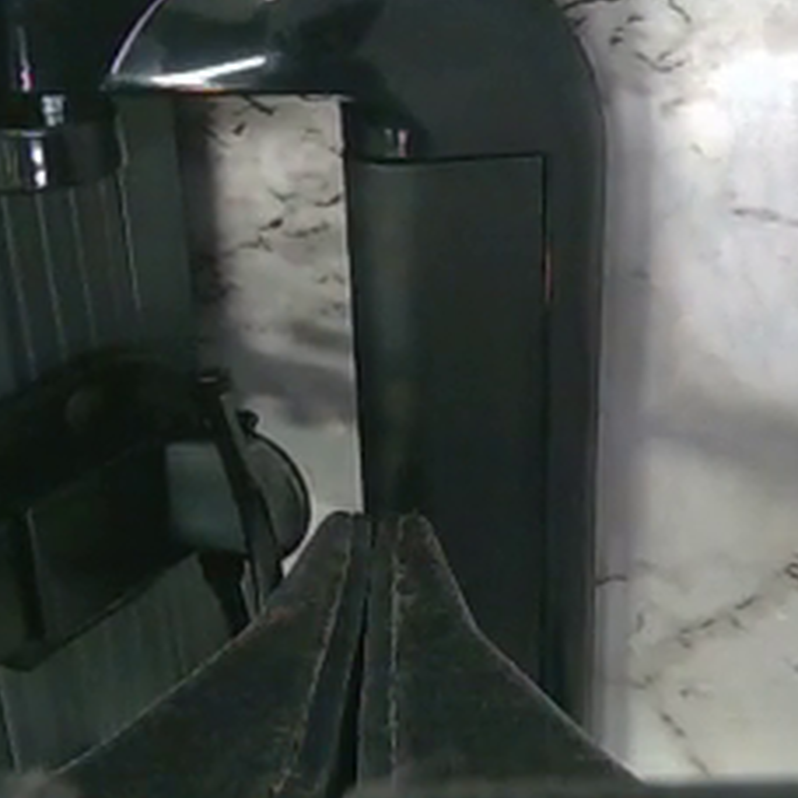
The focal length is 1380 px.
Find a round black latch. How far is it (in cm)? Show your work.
Location: (47, 544)
Edge pixels: (18, 391), (85, 630)
Size in pixels = √((85 − 18)² + (630 − 391)²) = 248 px
True size ≈ 2.9 cm
Depth = focal length × true size / size in pixels = 1380 × 2.9 / 248 = 16.1 cm
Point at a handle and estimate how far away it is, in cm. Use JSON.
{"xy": [481, 215], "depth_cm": 14.2}
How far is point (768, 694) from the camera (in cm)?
16.8
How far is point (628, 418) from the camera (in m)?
0.164
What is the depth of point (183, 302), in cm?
18.1
